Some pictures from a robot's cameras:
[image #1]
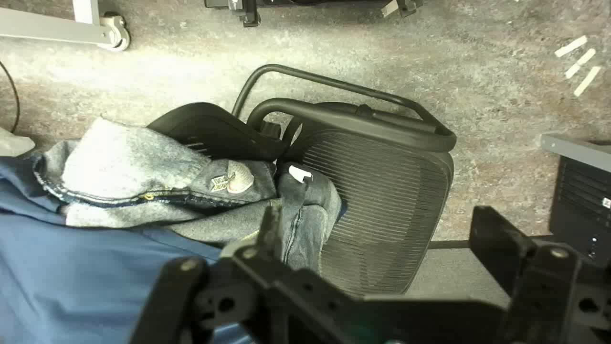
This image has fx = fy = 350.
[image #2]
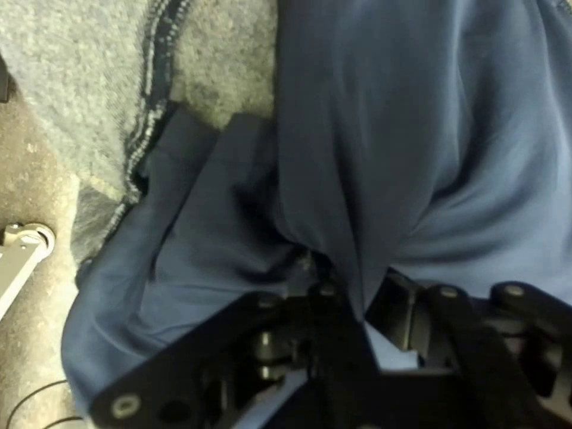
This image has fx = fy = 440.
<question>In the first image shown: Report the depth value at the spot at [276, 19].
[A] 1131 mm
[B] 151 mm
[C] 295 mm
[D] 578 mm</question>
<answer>A</answer>
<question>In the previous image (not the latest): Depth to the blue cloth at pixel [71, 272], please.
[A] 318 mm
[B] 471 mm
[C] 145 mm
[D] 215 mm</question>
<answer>A</answer>
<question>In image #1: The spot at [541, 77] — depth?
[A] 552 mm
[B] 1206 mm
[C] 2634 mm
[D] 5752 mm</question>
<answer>B</answer>
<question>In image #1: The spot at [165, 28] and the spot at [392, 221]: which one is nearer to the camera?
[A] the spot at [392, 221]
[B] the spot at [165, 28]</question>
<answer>A</answer>
